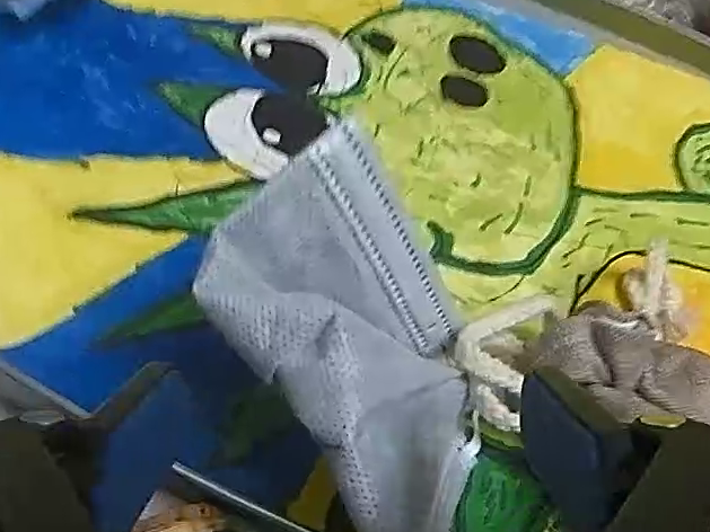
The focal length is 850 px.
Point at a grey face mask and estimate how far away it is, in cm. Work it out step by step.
Location: (321, 286)
Endpoints: (264, 187), (450, 519)
Apparent span = sqrt((450 - 264)^2 + (519 - 187)^2) = 381 px
True span: about 8.2 cm
Distance = focal length * true span / apparent span = 850 * 8.2 / 381 = 18.3 cm
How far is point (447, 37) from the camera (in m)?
0.36
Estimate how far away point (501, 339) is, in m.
0.22
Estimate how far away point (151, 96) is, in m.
0.31
